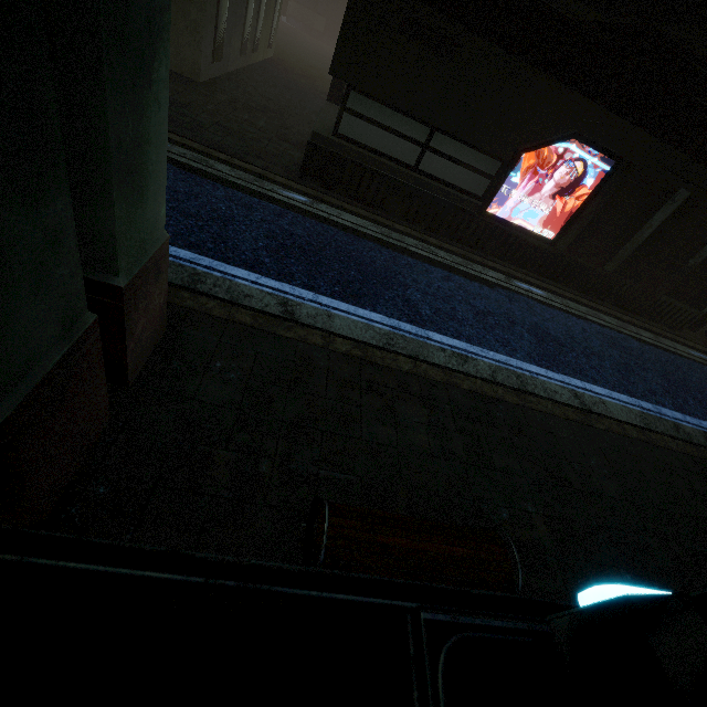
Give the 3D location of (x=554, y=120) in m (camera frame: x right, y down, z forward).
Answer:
(4.10, -4.75, 7.22)

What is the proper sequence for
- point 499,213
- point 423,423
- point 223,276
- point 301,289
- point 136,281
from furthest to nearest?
point 499,213, point 301,289, point 223,276, point 423,423, point 136,281

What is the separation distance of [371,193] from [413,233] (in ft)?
4.37

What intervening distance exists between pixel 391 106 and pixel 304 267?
444 centimetres

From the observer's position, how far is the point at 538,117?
7.19 m

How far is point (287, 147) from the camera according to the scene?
9227mm

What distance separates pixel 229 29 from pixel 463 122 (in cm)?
956

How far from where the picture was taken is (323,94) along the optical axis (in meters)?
16.7

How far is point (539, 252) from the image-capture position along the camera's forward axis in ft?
29.9

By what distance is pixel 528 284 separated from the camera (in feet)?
29.7

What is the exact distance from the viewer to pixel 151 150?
2.30m

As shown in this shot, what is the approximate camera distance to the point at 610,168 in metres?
7.76

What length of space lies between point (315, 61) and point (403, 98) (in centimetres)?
2385

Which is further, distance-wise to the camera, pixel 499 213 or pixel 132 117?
pixel 499 213

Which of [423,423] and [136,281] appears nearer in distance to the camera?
[136,281]

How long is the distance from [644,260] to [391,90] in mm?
7734

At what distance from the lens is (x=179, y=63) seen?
33.1 ft

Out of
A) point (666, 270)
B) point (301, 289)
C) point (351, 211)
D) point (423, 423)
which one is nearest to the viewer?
point (423, 423)

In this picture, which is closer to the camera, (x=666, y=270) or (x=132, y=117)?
(x=132, y=117)

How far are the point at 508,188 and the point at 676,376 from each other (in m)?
5.93

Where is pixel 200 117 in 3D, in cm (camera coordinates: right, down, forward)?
(-361, -557, 834)

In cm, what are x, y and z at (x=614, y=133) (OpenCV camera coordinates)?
(544, -459, 736)

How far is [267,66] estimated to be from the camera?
643 inches
